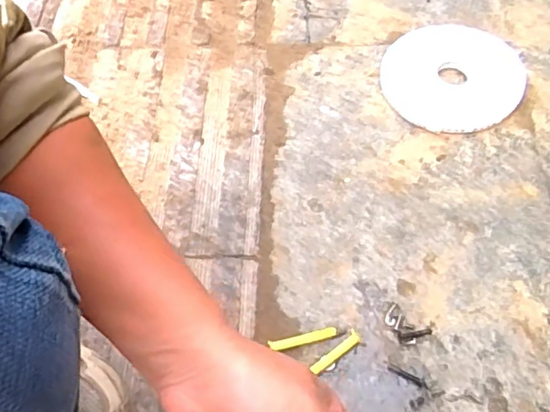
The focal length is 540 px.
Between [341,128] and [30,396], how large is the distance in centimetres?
53.9

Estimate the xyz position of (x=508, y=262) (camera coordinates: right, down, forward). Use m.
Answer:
(0.237, 0.058, 0.553)

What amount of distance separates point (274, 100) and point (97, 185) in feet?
1.322

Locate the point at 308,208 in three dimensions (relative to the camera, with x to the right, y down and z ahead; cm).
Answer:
(3.7, 0.3, 59.2)

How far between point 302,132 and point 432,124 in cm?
15.4

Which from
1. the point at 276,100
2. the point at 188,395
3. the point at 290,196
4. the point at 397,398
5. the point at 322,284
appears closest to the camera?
the point at 188,395

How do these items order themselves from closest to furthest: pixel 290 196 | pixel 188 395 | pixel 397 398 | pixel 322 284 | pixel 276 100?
1. pixel 188 395
2. pixel 397 398
3. pixel 322 284
4. pixel 290 196
5. pixel 276 100

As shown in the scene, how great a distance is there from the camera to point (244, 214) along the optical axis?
1.915 feet

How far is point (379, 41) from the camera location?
2.362 feet

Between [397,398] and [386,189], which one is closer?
[397,398]

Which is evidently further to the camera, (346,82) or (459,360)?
(346,82)

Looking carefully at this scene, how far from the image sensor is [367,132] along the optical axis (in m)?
0.644

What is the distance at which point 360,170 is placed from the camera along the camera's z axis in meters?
0.618

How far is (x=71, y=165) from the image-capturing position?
0.296m

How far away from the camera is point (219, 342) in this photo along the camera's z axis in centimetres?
28.1

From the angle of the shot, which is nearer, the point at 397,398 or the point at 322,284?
the point at 397,398

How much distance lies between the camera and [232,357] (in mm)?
276

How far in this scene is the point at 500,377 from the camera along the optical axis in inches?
19.58

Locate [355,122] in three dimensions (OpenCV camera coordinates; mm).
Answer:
(96, -101, 652)

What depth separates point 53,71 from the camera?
0.982 ft

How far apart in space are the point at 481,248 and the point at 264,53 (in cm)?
36.4

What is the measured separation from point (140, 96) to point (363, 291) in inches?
14.41

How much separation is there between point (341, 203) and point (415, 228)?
3.26 inches
